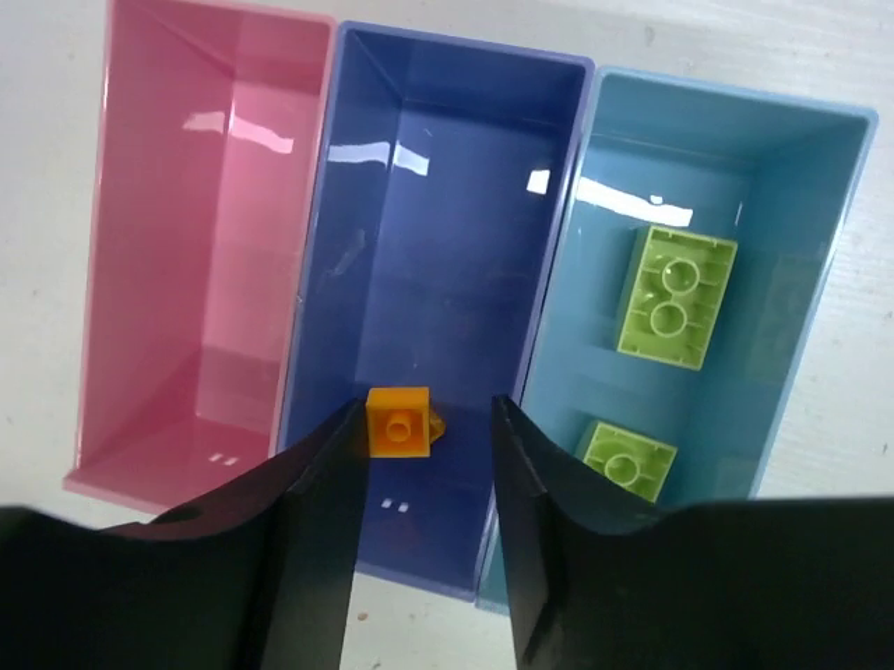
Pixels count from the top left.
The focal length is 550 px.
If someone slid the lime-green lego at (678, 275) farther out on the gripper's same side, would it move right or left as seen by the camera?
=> right
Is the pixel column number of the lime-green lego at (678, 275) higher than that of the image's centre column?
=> yes
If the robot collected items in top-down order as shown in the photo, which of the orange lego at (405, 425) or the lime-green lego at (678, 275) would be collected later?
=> the orange lego
